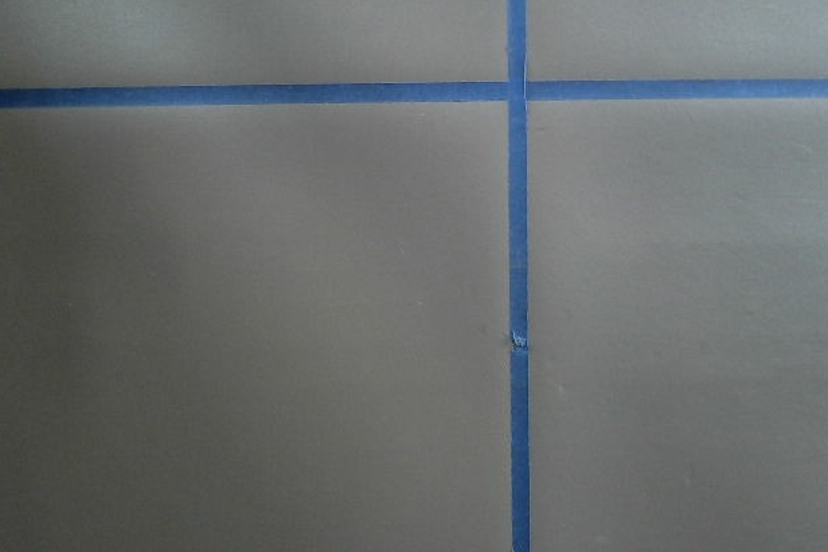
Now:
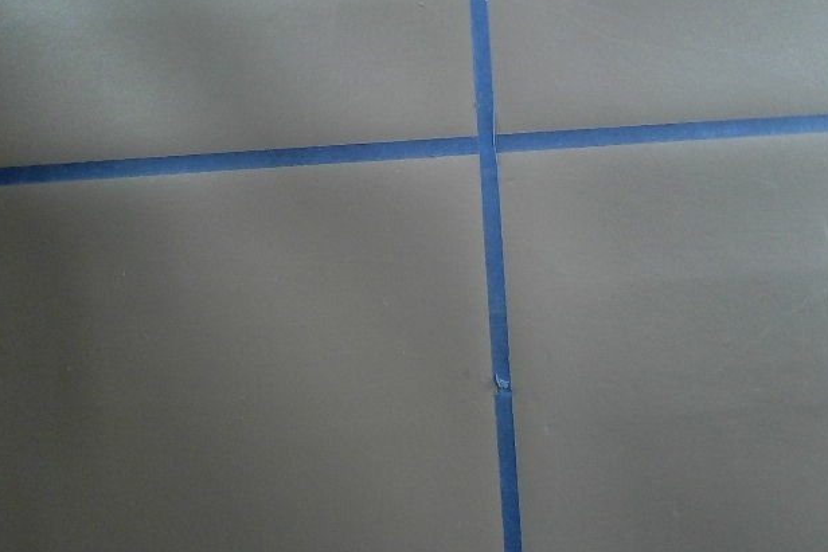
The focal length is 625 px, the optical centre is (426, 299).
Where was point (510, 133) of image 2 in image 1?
[541, 81]
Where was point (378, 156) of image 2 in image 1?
[402, 97]
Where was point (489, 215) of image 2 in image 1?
[515, 166]
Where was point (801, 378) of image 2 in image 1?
[823, 350]
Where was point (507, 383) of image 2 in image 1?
[524, 341]
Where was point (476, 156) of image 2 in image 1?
[505, 103]
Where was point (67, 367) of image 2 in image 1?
[69, 302]
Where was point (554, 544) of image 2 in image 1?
[562, 506]
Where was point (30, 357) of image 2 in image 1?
[30, 291]
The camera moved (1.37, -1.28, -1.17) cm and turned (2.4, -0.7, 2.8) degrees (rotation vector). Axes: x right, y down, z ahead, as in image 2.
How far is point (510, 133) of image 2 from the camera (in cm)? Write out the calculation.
Match in image 1: (541, 81)
Lens distortion: small
With the camera's turn undone = (541, 81) rotated by (-2.4, 0.7, -2.8) degrees = (537, 104)
Disparity in y = 104 − 133 = -29 px
Pixels from centre = 104 − 299 = -195 px
Depth = (focal length × move down − pixels from centre × move ahead) / disparity = (625 × (-1.28) − (-195) × (-1.17)) / (-29) = (-800 − 228.15) / (-29) = -1028.15 / (-29) = 35.5 cm
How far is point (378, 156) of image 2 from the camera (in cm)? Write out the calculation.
Match in image 1: (402, 97)
Lens distortion: small
With the camera's turn undone = (402, 97) rotated by (-2.4, 0.7, -2.8) degrees = (401, 127)
Disparity in y = 127 − 156 = -29 px
Pixels from centre = 127 − 299 = -172 px
Depth = (focal length × move down − pixels from centre × move ahead) / disparity = (625 × (-1.28) − (-172) × (-1.17)) / (-29) = (-800 − 201.24) / (-29) = -1001.24 / (-29) = 34.5 cm
